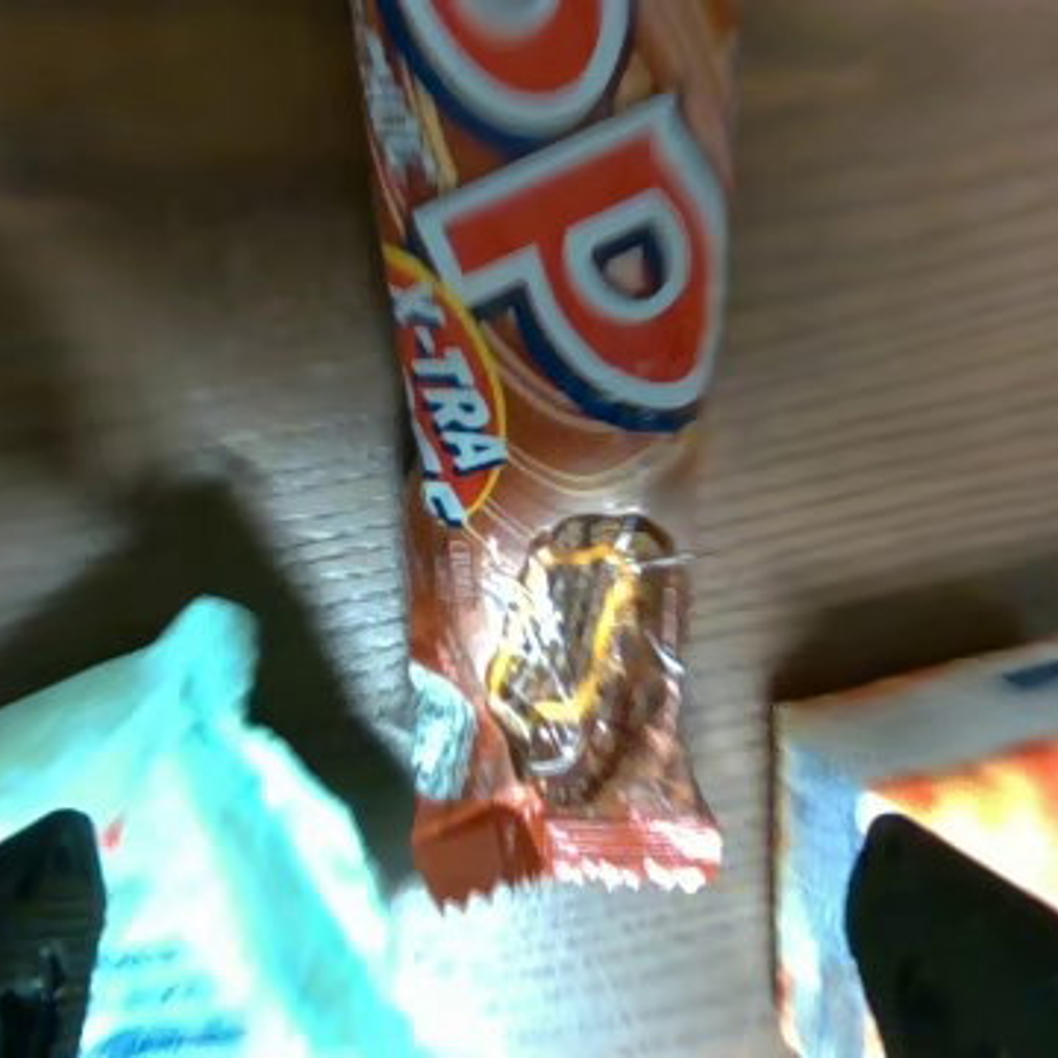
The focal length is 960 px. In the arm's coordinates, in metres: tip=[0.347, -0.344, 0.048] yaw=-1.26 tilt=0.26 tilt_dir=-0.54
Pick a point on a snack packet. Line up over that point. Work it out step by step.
Snack packet: pixel (551, 104)
Going straight down, the gripper lands at: (416, 728)
Gap right in the picture: about 0.013 m
Gap up in the picture: about 0.074 m
Picture right, in the arm's axes = (cos(yaw), sin(yaw)) = (cos(-1.26), sin(-1.26)) = (0.306, -0.952)
Picture up, in the arm's axes = (-sin(yaw), cos(yaw)) = (0.952, 0.306)
Move = gap right * picture right + gap up * picture up = 0.013 * (0.306, -0.952) + 0.074 * (0.952, 0.306) = (0.074, 0.010) m
Goal = tip + move = (0.347, -0.344) + (0.074, 0.010) = (0.421, -0.334) m
Distance to move = sqrt(0.074^2 + 0.010^2) = 0.075 m
Already lined up (within 0.02 m)? 0.075 >= 0.02, so no
